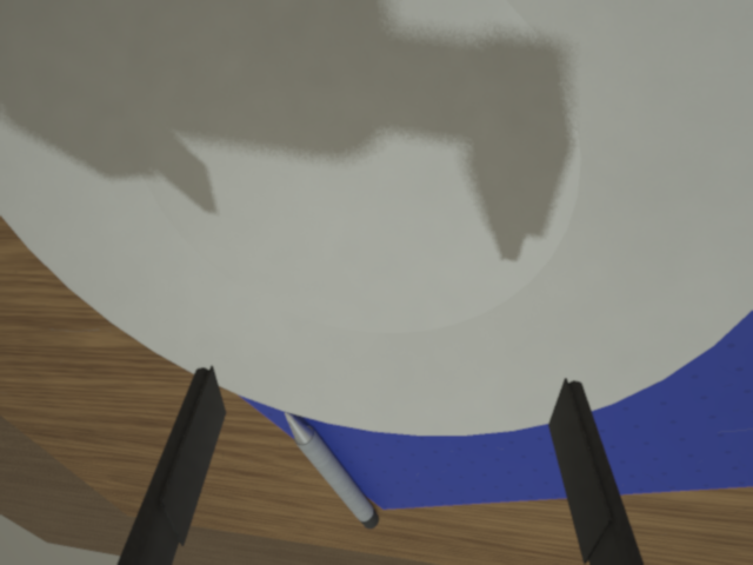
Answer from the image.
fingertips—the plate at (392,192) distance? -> approximately 64 millimetres
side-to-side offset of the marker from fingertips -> 32 millimetres to the left
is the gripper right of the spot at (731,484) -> no
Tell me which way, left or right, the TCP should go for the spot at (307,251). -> left
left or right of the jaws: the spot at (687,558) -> right
